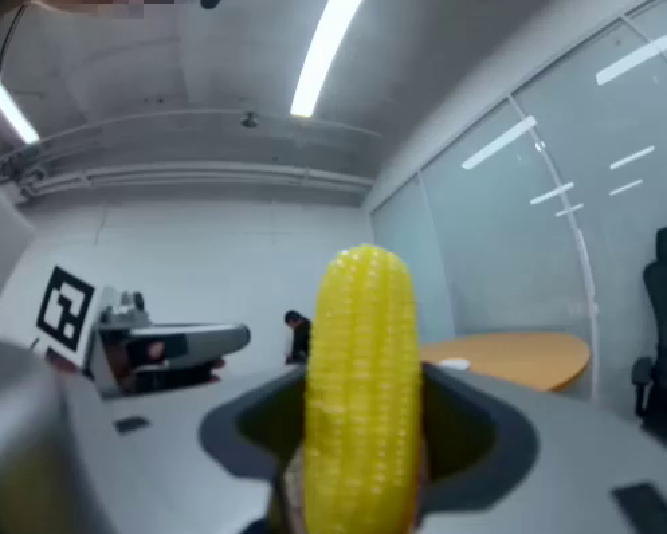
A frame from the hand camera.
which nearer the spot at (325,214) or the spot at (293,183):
the spot at (293,183)
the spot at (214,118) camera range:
2.08 m
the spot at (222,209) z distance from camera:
2.61 m
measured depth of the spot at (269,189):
2.86 m
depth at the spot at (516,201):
1.01 m
